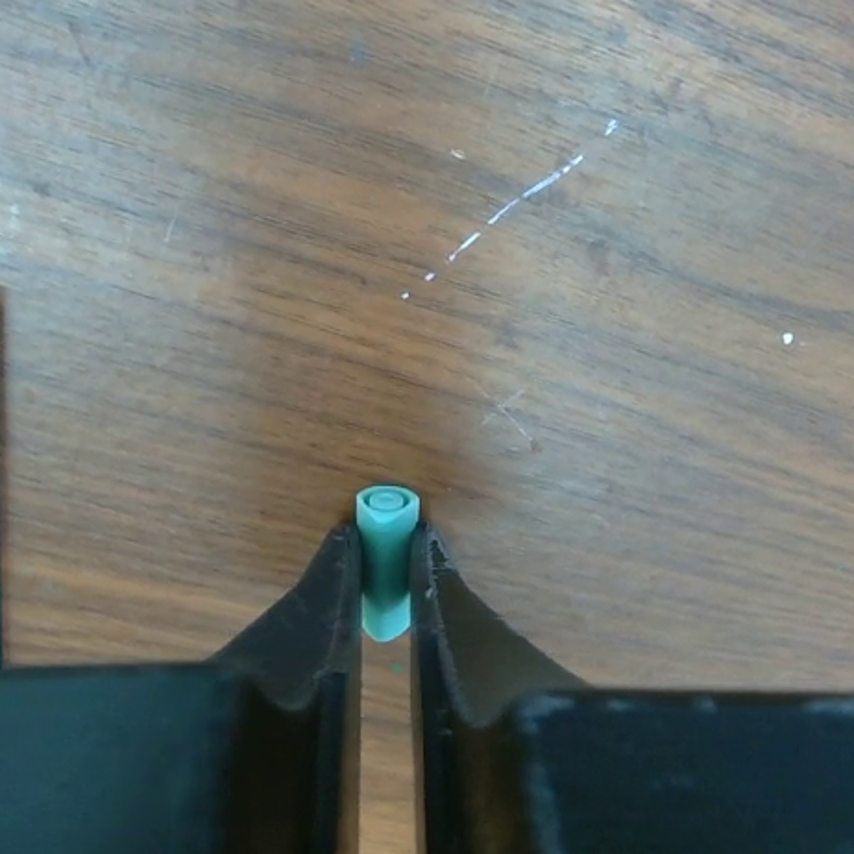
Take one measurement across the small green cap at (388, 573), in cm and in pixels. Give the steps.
Actual span ≈ 3.3 cm
Edges: (388, 485), (388, 640)
Apparent span = 640 - 485 = 155 px
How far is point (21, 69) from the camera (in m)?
0.11
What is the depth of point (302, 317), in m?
0.13
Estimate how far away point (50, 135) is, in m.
0.11
